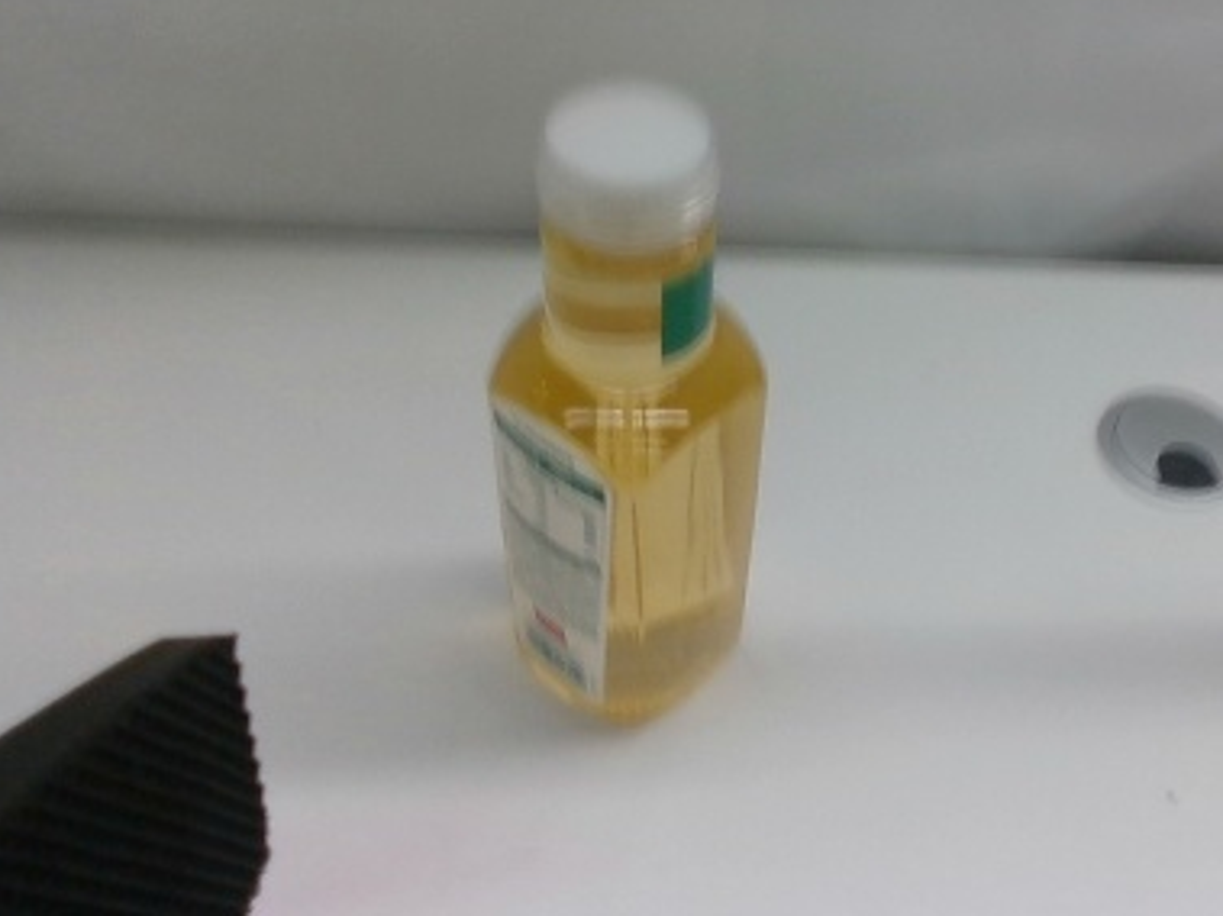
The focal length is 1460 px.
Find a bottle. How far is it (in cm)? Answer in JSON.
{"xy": [627, 388], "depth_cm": 34.7}
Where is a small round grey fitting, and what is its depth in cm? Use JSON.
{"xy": [1172, 443], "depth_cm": 54.3}
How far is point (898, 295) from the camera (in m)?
0.59
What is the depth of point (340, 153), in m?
0.58
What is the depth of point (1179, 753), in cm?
45.1
